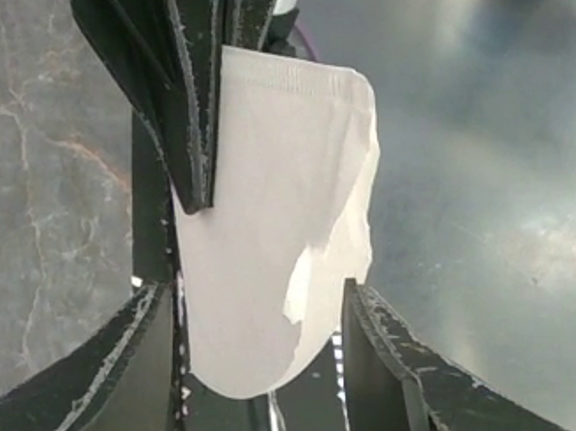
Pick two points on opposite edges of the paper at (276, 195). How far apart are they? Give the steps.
Physical span: about 9.1 cm
Edge pixels: (262, 393), (286, 58)
Span in the image = sqrt((286 - 262)^2 + (393 - 58)^2) = 336 px
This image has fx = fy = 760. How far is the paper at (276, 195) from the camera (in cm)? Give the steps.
Distance from the camera = focal length * physical span / span in the image = 760 * 9.1 / 336 = 20.6 cm
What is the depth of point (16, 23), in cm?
69.2
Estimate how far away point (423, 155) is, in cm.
68.6
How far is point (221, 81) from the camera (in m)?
0.213
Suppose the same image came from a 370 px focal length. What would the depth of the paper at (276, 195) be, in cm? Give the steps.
Distance from the camera = focal length * physical span / span in the image = 370 * 9.1 / 336 = 10.0 cm
